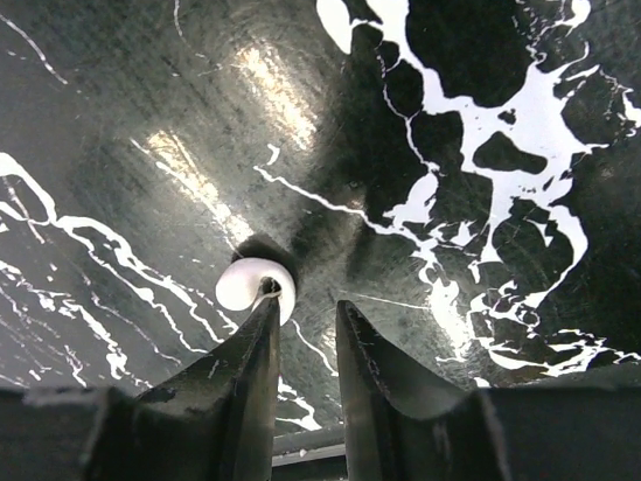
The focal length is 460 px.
Taking depth into account, the spot at pixel (x=185, y=44) and the spot at pixel (x=97, y=232) are 3 inches apart.
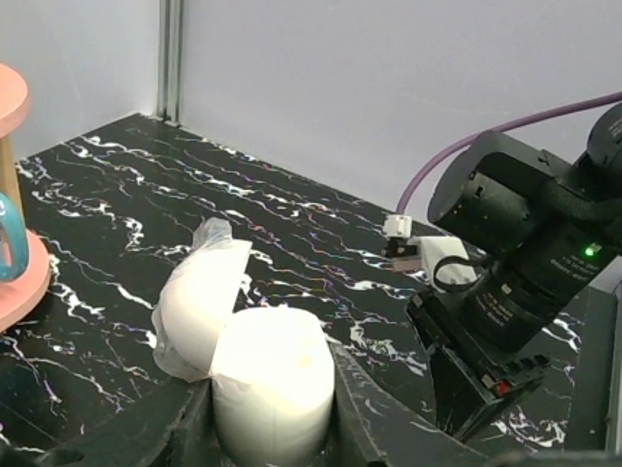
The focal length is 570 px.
Taking depth into account, the spot at pixel (x=589, y=416) and the spot at pixel (x=212, y=379) are 21 inches apart.
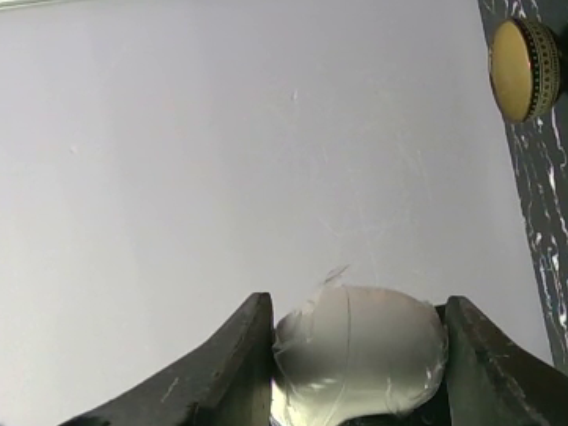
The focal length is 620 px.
Taking depth into account, the spot at pixel (x=466, y=390) and the spot at pixel (x=228, y=121) are 31 inches apart.
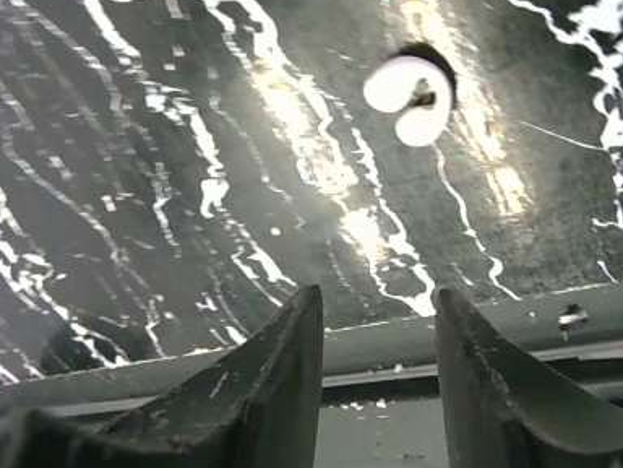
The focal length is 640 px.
Taking depth into account, the spot at pixel (x=54, y=77) and the spot at pixel (x=583, y=124) are 8 inches apart.
